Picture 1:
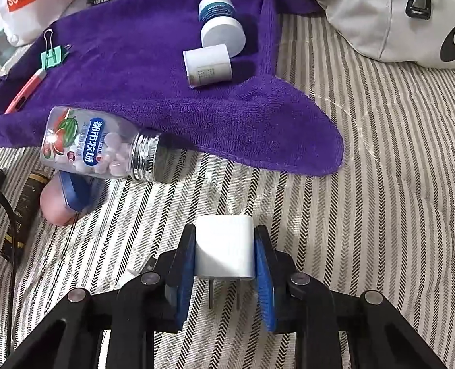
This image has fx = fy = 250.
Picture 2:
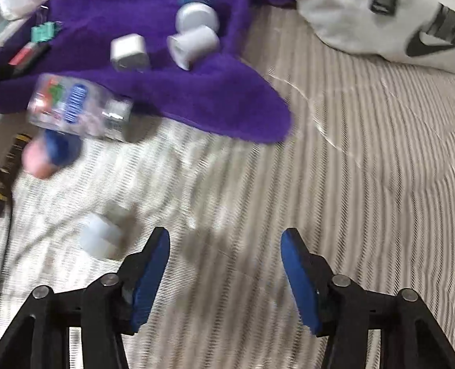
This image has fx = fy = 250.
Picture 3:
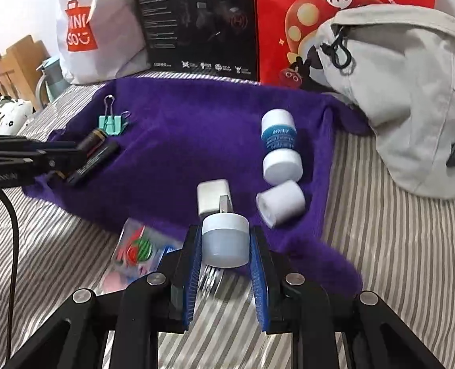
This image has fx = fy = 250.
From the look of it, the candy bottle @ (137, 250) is 16.1 cm from the camera.
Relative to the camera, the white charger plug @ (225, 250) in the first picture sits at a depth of 10.1 cm.
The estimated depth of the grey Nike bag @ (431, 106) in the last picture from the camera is 13.8 cm.
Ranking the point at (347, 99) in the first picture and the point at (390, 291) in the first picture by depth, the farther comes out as the point at (347, 99) in the first picture.
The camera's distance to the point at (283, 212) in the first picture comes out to 13.2 cm.
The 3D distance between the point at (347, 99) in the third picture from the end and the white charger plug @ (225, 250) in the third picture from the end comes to 14.6 cm.
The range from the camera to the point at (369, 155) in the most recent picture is 24.7 cm.
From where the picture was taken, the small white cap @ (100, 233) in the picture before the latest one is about 12.2 cm away.
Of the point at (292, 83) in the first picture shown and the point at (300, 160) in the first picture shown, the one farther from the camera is the point at (292, 83) in the first picture shown.
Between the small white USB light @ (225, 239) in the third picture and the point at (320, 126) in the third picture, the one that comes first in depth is the small white USB light @ (225, 239) in the third picture.
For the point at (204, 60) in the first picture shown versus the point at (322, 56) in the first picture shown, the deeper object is the point at (322, 56) in the first picture shown.
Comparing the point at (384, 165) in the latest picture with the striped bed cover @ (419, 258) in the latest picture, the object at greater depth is the point at (384, 165) in the latest picture.
